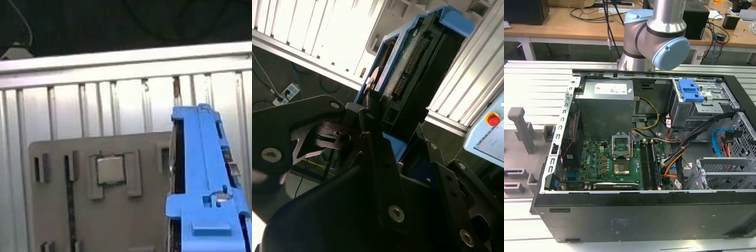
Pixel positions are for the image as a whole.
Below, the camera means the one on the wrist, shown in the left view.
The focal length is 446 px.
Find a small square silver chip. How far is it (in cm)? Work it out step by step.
Position in the image: (111, 168)
Opposite edges: (109, 155), (111, 183)
Apparent size = sqrt((111 - 109)^2 + (183 - 155)^2) = 28 px
Physical size: about 3.4 cm
Depth = focal length * physical size / apparent size = 446 * 3.4 / 28 = 54.2 cm
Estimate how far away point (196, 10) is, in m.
1.41
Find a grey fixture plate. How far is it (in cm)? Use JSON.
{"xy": [74, 226], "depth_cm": 54.8}
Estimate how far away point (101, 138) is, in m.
0.56
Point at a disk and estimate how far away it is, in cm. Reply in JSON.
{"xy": [208, 226], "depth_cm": 12.2}
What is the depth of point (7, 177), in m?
0.56
